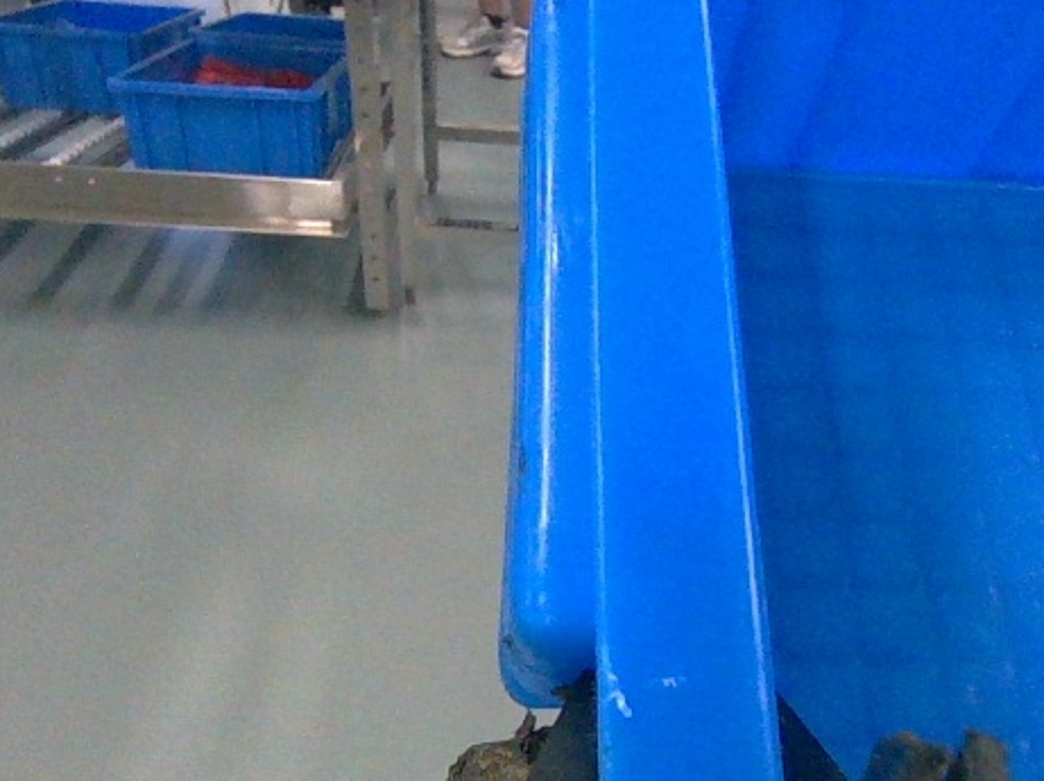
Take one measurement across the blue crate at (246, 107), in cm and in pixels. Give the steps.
Real span: about 37.4 cm
Edge pixels: (120, 101), (350, 113)
Apparent span = sqrt((350 - 120)^2 + (113 - 101)^2) = 230 px
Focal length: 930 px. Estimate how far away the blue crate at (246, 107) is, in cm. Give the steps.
Depth = focal length * real span / apparent span = 930 * 37.4 / 230 = 151.2 cm
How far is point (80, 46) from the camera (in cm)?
177.2
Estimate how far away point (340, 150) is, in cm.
164.6
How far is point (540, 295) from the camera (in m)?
0.100
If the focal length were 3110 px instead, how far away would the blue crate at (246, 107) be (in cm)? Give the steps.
Depth = focal length * real span / apparent span = 3110 * 37.4 / 230 = 505.7 cm
